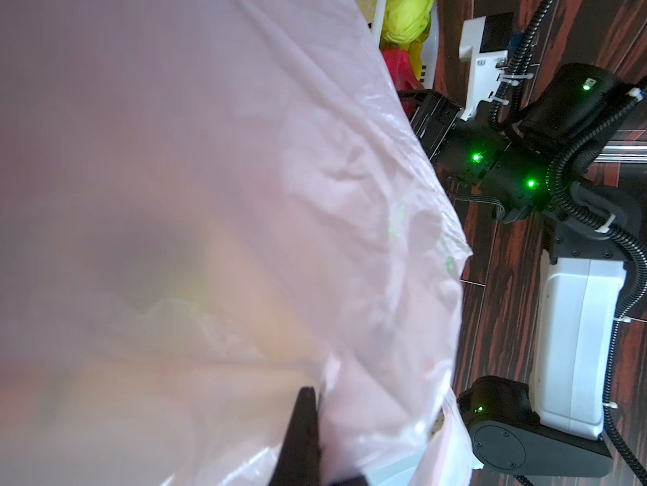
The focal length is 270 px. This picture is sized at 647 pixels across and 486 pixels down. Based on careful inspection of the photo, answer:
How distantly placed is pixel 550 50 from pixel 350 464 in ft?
2.191

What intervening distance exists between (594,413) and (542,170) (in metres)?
0.215

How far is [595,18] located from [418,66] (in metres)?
0.316

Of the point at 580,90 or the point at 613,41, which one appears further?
the point at 613,41

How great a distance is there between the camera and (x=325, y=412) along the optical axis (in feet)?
0.258

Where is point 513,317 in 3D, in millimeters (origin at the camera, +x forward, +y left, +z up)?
(686, -467, -171)

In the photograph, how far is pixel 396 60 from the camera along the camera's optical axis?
0.305 meters

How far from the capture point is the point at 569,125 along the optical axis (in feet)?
0.817

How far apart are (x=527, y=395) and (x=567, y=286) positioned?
0.417 ft

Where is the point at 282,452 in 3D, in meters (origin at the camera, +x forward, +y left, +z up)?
(0.063, 0.010, -0.046)

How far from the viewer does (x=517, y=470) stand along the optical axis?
0.294m

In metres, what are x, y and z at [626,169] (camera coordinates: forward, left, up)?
(0.665, -0.711, 0.162)

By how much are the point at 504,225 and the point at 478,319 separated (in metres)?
0.242

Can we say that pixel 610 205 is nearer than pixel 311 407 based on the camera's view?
No

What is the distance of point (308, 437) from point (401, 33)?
13.58 inches

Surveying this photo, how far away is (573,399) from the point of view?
0.859 feet

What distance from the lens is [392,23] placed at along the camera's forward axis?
286 mm

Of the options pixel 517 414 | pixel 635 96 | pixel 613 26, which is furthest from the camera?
pixel 613 26

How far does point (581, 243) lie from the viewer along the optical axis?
25.4 centimetres

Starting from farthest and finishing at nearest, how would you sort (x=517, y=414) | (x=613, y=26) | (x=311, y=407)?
(x=613, y=26)
(x=517, y=414)
(x=311, y=407)

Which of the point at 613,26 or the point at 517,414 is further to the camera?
the point at 613,26

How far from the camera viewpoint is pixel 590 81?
9.54 inches

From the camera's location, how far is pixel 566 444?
259 mm
